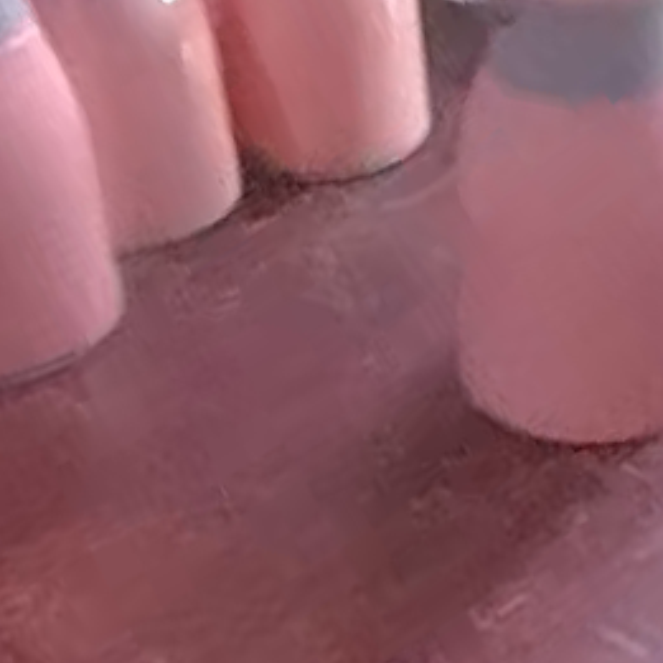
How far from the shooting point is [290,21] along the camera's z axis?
0.945m

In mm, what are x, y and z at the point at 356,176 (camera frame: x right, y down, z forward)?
(17, -105, 956)

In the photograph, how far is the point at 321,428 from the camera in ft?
2.474

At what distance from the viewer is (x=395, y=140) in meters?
0.959

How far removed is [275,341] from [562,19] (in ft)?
0.903

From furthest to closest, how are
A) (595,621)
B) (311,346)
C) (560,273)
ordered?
1. (311,346)
2. (560,273)
3. (595,621)

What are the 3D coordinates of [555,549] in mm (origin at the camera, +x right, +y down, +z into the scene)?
(102, 98, 658)

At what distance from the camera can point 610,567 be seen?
64.9 cm

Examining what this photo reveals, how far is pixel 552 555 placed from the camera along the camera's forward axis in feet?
2.151

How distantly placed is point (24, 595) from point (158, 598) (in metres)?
0.063

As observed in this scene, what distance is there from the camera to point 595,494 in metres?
0.682

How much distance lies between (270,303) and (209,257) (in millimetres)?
67

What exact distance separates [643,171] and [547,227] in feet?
0.180

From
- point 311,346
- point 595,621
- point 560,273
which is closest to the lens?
point 595,621

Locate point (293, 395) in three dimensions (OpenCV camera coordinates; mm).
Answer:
(-20, 33, 777)

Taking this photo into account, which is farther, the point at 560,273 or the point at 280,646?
the point at 560,273

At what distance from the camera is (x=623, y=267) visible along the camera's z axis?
69.1 cm

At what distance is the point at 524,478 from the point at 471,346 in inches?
2.85

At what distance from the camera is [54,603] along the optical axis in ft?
2.177

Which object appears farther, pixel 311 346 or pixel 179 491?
pixel 311 346

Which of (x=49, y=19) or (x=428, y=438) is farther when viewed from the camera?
(x=49, y=19)

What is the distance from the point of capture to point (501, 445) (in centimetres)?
70.7

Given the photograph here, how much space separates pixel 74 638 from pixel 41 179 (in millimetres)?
244
